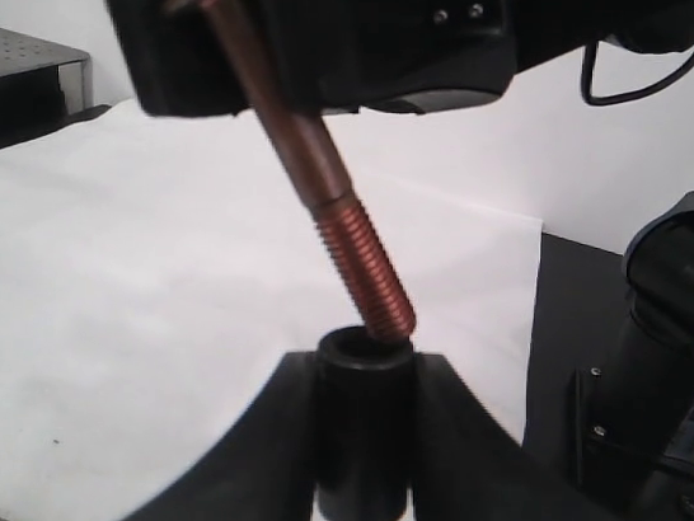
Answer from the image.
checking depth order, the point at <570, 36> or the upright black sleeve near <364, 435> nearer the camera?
the upright black sleeve near <364, 435>
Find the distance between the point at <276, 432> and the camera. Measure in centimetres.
~8.7 cm
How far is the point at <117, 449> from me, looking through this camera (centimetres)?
~40.0 cm
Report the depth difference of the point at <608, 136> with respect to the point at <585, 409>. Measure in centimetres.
~20.1 cm
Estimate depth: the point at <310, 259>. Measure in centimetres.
~59.8 cm
